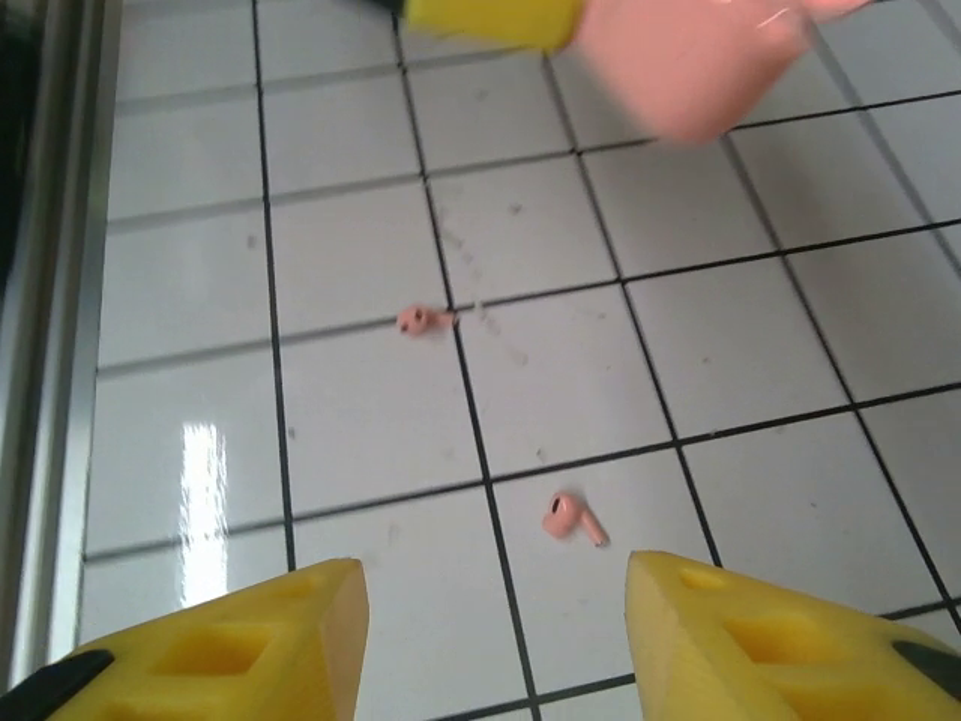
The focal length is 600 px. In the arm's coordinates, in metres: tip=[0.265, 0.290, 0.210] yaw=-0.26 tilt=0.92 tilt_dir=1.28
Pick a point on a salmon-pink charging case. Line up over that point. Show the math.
Salmon-pink charging case: pixel (688, 66)
Spot straight below the gripper: (472, 633)
Gap right in the picture: about 0.037 m
Gap up in the picture: about 0.090 m
Picture right, in the arm's axes = (cos(yaw), sin(yaw)) = (cos(-0.26), sin(-0.26)) = (0.966, -0.257)
Picture up, in the arm's axes = (-sin(yaw), cos(yaw)) = (0.257, 0.966)
Move = gap right * picture right + gap up * picture up = 0.037 * (0.966, -0.257) + 0.090 * (0.257, 0.966) = (0.059, 0.077) m
New position = tip + move = (0.265, 0.290) + (0.059, 0.077) = (0.324, 0.367) m
Distance to move = sqrt(0.059^2 + 0.077^2) = 0.097 m
Lined up before the move (within 0.02 m)? 0.097 >= 0.02, so no
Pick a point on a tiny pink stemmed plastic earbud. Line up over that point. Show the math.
Tiny pink stemmed plastic earbud: pixel (568, 511)
Spot straight below the gripper: (472, 633)
Gap right in the picture: about 0.045 m
Gap up in the picture: about 0.052 m
Picture right, in the arm's axes = (cos(yaw), sin(yaw)) = (cos(-0.26), sin(-0.26)) = (0.966, -0.257)
Picture up, in the arm's axes = (-sin(yaw), cos(yaw)) = (0.257, 0.966)
Move = gap right * picture right + gap up * picture up = 0.045 * (0.966, -0.257) + 0.052 * (0.257, 0.966) = (0.057, 0.039) m
New position = tip + move = (0.265, 0.290) + (0.057, 0.039) = (0.322, 0.329) m
Distance to move = sqrt(0.057^2 + 0.039^2) = 0.069 m
Lined up before the move (within 0.02 m)? 0.069 >= 0.02, so no
